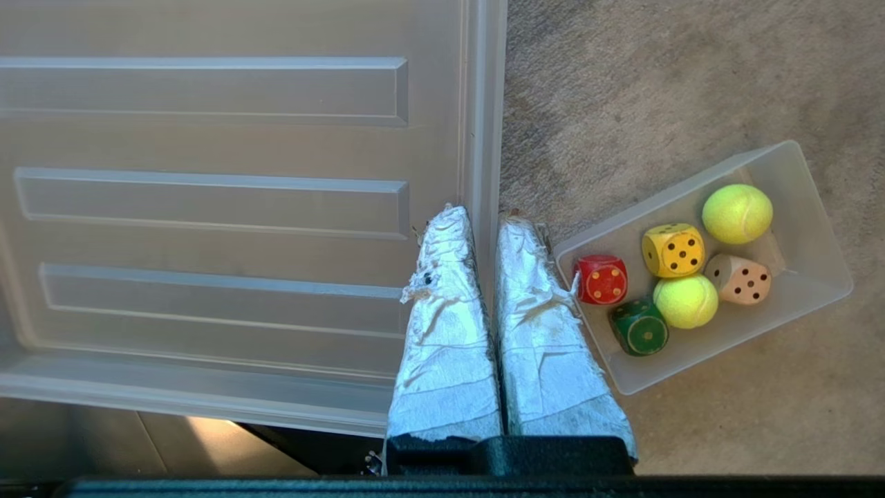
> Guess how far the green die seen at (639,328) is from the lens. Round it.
49 centimetres.
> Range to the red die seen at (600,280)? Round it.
48 centimetres.
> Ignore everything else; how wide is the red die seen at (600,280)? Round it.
5 centimetres.
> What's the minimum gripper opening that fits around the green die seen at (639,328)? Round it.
5 centimetres.
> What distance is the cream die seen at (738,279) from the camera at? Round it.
47 centimetres.
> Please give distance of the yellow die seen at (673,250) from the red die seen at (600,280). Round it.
8 centimetres.
